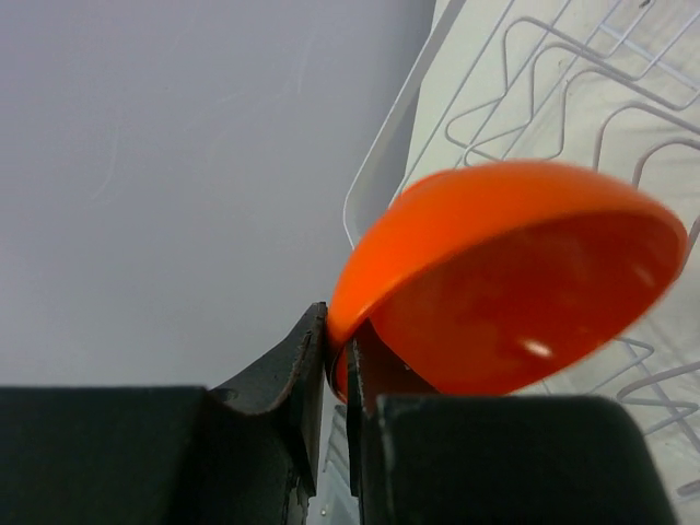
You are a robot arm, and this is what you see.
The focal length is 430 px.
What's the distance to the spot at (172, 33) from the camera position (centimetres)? About 37.8cm from the camera.
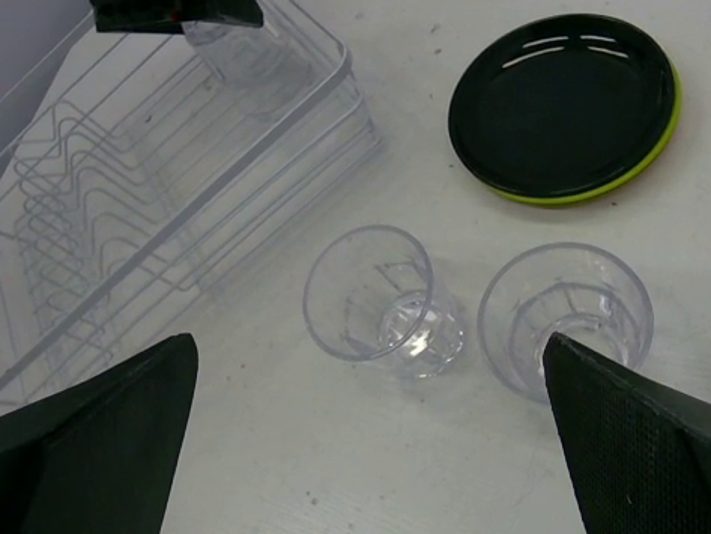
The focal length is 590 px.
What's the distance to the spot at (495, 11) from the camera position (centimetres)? About 48.9cm from the camera.
